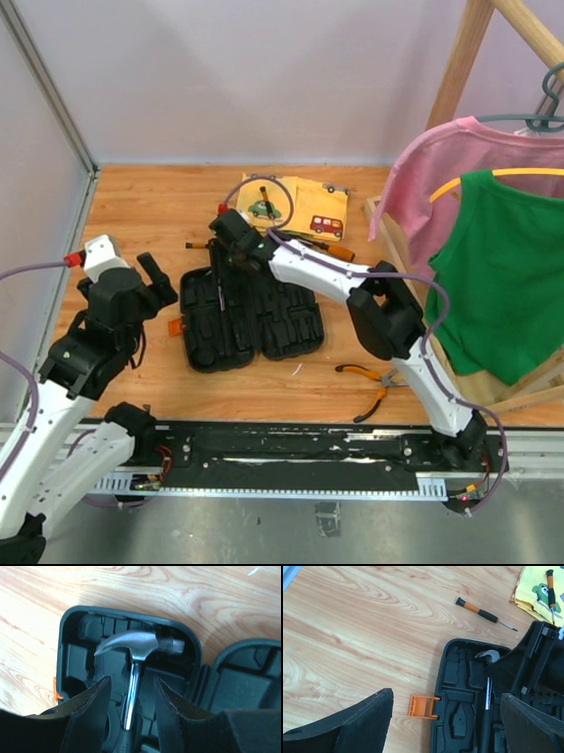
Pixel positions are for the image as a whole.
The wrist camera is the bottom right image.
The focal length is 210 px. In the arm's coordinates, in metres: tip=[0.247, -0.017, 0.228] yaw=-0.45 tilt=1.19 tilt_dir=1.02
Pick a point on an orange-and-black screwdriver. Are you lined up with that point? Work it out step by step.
Orange-and-black screwdriver: at (484, 613)
Spot straight below the gripper: (414, 719)
Offset right in the image ≈ 0.125 m
Offset up in the image ≈ 0.213 m
Image right, in the arm's axes = (cos(yaw), sin(yaw)) = (cos(-0.45), sin(-0.45)) = (0.900, -0.435)
Image up, in the arm's axes = (-sin(yaw), cos(yaw)) = (0.435, 0.900)
Move = offset right × image right + offset up × image up = 0.125 × (0.900, -0.435) + 0.213 × (0.435, 0.900) = (0.205, 0.137) m
Target = tip + move = (0.247, -0.017) + (0.205, 0.137) = (0.452, 0.120) m
Length of the move = √(0.205² + 0.137²) = 0.247 m
Lined up (within 0.02 m)? 0.247 ≥ 0.02, so no
